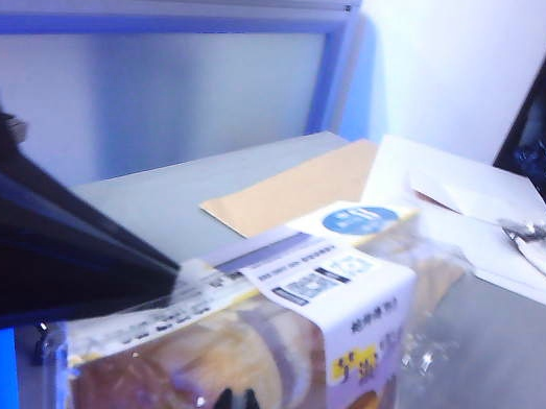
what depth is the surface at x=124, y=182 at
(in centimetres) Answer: Its depth is about 31 centimetres.
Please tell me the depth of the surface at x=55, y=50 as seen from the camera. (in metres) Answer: I'd say 0.40 metres.
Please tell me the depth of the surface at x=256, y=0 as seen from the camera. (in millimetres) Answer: The depth is 524 millimetres.
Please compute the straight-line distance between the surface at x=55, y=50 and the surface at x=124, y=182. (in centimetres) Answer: Best guess: 17 centimetres.
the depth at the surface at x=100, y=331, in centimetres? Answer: The surface at x=100, y=331 sits about 11 centimetres away.
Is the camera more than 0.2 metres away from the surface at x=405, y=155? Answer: Yes
